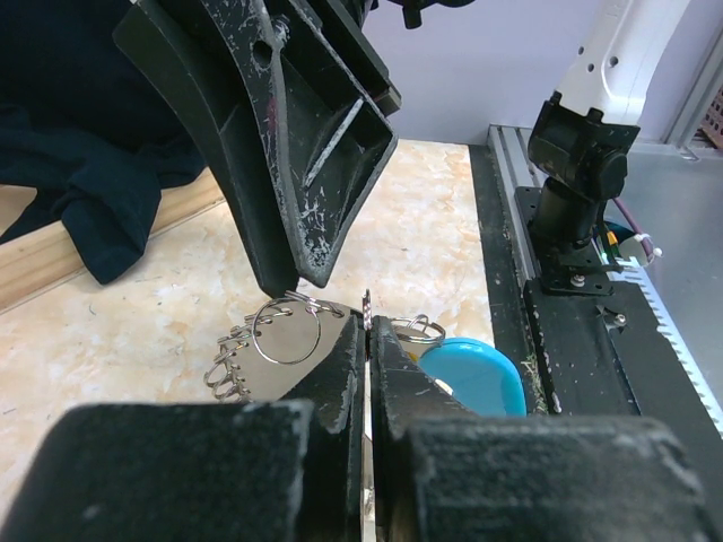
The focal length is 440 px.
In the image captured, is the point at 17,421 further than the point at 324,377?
Yes

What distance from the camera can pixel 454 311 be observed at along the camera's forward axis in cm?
41.4

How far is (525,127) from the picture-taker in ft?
2.426

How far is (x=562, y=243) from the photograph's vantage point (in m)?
0.471

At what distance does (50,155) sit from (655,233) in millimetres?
651

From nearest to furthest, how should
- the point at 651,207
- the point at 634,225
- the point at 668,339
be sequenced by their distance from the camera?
the point at 668,339 < the point at 634,225 < the point at 651,207

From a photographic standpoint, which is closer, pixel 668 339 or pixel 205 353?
pixel 205 353

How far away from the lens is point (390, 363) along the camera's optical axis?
102 mm

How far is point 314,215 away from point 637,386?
32.2 cm

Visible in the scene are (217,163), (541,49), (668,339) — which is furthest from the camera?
(541,49)

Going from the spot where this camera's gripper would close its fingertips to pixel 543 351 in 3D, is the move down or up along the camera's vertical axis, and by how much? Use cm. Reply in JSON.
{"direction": "down", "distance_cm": 5.0}

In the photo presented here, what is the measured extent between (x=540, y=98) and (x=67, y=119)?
653 millimetres

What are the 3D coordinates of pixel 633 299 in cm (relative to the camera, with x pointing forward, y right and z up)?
(42.4, 25.7, -2.7)

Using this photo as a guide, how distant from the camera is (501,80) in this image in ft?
2.285

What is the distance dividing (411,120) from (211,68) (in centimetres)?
62.4

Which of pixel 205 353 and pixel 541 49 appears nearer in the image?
pixel 205 353

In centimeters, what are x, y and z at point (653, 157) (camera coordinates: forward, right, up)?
(67.4, 44.2, 17.6)

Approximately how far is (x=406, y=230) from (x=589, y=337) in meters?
0.219

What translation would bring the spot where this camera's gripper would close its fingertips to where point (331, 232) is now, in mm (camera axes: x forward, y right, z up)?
(15, -14, 34)

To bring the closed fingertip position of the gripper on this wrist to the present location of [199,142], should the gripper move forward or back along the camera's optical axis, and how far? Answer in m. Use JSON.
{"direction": "forward", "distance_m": 0.018}

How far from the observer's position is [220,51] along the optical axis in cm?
15.9

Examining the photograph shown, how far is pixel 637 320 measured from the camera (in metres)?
0.403

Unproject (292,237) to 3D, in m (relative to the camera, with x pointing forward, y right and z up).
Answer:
(0.148, -0.025, 0.011)

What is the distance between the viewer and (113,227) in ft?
1.340

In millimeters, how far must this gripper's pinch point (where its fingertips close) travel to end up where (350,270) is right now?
302

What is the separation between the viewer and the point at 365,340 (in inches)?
4.84

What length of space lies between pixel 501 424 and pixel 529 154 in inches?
18.04
